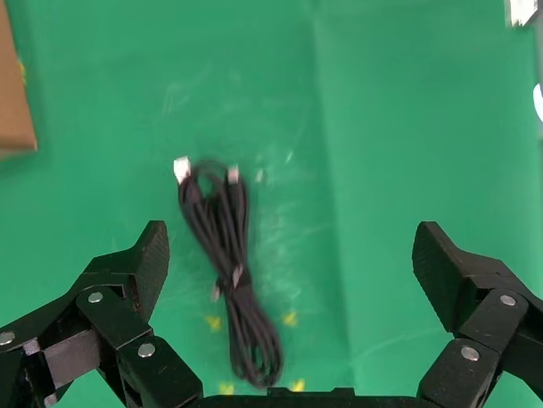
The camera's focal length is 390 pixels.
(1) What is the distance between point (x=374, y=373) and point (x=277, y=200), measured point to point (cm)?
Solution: 16.5 cm
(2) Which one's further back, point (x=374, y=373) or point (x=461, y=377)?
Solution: point (x=374, y=373)
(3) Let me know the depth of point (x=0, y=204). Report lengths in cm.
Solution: 33.4 cm
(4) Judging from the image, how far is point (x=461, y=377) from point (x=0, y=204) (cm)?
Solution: 37.7 cm
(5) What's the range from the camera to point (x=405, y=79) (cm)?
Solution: 30.0 cm
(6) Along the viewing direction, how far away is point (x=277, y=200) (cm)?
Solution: 31.4 cm
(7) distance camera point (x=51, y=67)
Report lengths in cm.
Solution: 31.6 cm
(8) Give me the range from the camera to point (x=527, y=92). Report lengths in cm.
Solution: 29.2 cm
